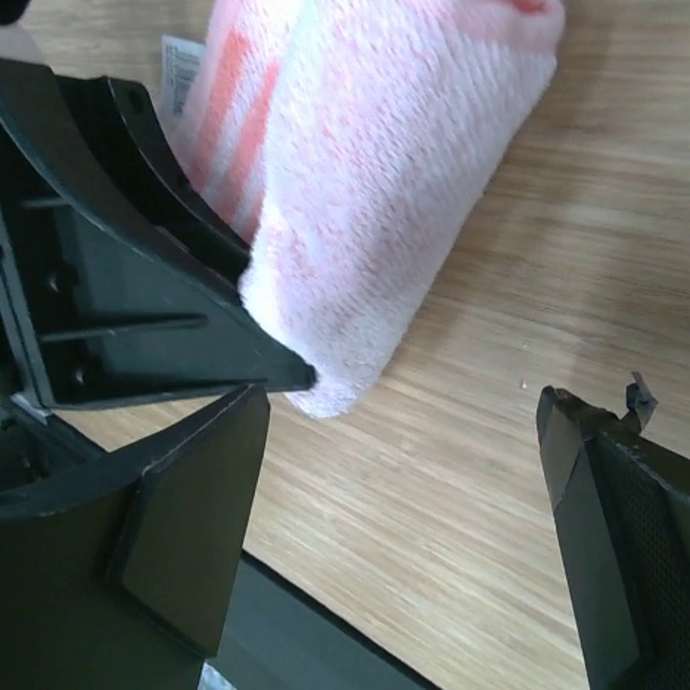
(1) how far the barcode label seen at (180,55) from gripper fingers
Give it in cm.
Solution: 17.2
(2) if the hand moves 8 centimeters straight ahead, does it still fall short of the pink towel seen at (354,114)
Solution: No
